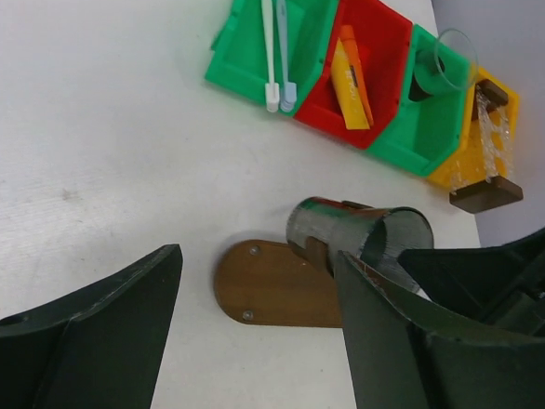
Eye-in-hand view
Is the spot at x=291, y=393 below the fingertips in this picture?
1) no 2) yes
2) yes

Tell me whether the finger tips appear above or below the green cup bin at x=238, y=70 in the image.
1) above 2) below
2) below

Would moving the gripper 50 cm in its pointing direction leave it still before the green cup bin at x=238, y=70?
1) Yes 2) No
2) No

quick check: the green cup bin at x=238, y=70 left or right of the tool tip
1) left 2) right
1) left

